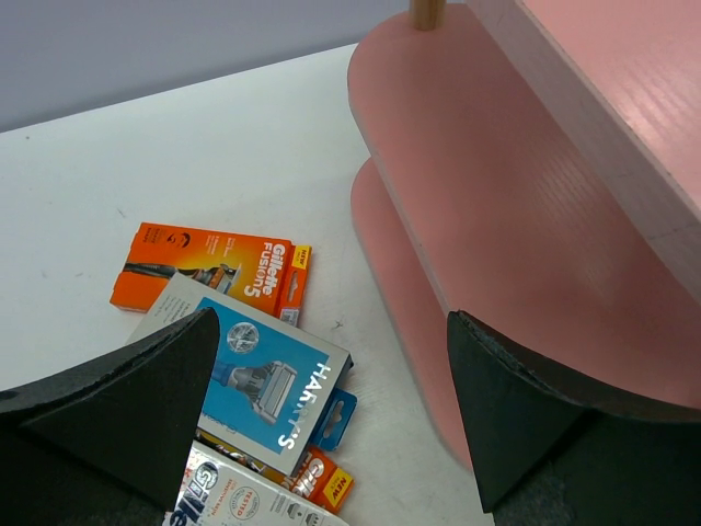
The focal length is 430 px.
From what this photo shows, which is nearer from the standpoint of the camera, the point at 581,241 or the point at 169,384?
the point at 169,384

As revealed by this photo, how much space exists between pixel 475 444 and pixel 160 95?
0.643 m

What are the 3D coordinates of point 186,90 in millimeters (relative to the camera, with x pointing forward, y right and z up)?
(607, -229, 252)

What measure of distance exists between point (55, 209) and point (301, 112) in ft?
1.097

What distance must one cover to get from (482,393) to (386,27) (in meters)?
0.343

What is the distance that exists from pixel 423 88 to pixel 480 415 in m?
0.281

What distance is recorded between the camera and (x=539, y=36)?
111mm

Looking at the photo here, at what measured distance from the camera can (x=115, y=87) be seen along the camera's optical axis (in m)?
0.588

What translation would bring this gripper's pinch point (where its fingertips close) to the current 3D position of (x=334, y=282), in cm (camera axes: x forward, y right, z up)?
(32.1, -1.0, 0.2)

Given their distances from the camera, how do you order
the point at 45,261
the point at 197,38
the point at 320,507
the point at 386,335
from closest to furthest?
1. the point at 320,507
2. the point at 386,335
3. the point at 45,261
4. the point at 197,38

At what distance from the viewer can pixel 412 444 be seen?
1.301 ft

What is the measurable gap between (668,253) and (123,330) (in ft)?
1.577

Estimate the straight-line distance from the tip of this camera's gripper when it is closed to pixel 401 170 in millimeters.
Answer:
173

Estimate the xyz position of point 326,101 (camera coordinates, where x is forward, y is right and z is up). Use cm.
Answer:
(58.8, -2.9, 22.8)

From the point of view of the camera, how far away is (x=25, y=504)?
0.211 feet

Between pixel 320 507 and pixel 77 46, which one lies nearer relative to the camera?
pixel 320 507

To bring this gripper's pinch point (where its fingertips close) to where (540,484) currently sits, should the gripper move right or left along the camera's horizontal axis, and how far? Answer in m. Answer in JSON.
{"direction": "right", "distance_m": 0.040}

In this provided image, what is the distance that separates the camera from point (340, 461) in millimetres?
393

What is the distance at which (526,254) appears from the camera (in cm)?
26.2

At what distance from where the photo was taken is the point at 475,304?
249mm

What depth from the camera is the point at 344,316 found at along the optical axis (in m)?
0.454

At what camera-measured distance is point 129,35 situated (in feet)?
1.754

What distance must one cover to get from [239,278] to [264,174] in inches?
6.11

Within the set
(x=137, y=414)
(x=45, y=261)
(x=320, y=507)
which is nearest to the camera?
(x=137, y=414)

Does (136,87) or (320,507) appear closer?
(320,507)

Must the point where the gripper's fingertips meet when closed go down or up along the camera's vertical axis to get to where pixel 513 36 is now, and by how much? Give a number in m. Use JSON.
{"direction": "up", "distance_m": 0.083}

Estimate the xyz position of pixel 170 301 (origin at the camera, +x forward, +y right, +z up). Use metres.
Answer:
(0.405, -0.168, -0.032)
